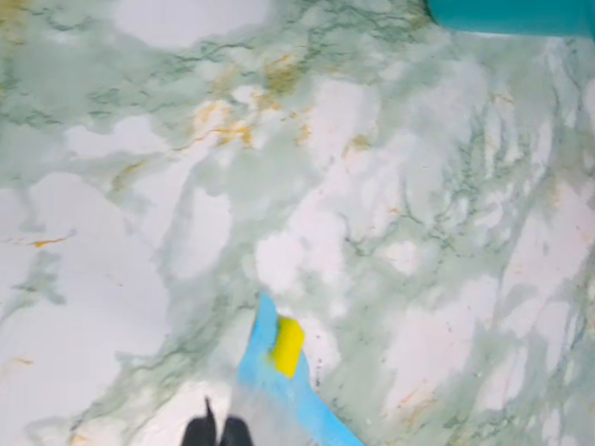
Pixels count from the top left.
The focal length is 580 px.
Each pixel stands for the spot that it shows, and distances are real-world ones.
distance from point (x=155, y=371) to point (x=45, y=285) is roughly 5.9 cm
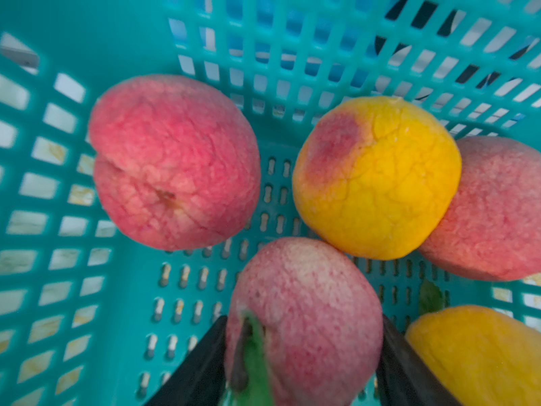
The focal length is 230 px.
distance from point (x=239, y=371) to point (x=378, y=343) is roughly 4.5 cm
